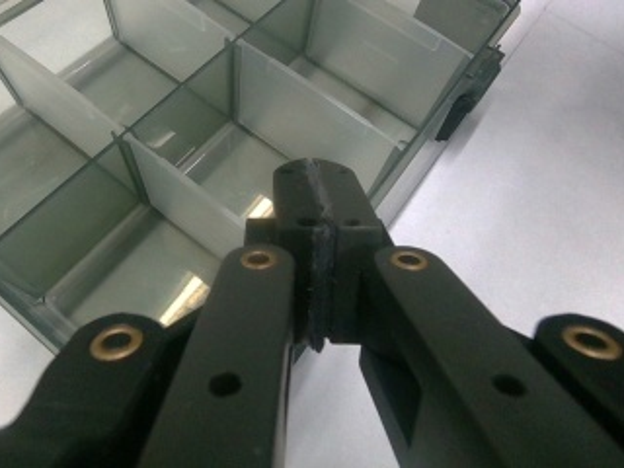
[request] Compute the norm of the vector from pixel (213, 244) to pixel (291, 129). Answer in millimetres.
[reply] 49
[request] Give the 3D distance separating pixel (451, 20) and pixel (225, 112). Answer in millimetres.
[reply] 106
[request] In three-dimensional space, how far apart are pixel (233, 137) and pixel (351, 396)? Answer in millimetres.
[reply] 104
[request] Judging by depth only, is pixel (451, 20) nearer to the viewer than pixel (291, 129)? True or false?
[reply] false
